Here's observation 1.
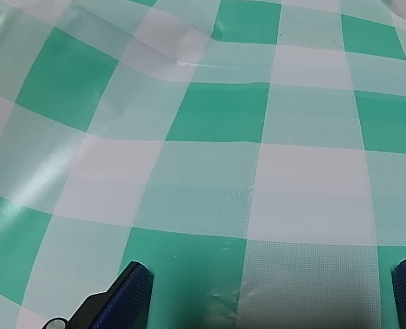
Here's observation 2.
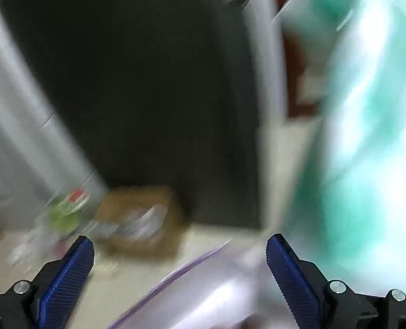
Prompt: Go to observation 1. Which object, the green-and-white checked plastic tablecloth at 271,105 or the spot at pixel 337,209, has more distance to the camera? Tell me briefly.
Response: The green-and-white checked plastic tablecloth at 271,105, by depth.

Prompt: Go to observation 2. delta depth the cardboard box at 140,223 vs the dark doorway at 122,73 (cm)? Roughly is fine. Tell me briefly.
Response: 28 cm, approximately.

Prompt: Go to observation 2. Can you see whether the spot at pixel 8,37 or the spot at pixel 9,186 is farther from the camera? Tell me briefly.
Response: That would be the spot at pixel 9,186.

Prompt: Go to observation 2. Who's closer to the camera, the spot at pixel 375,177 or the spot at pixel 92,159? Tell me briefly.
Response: The spot at pixel 375,177 is the nearer one.

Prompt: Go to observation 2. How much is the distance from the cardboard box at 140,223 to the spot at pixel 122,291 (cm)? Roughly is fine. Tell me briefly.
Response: 29 cm or so.

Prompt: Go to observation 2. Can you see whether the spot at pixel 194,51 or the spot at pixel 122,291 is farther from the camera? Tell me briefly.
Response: That's the spot at pixel 122,291.

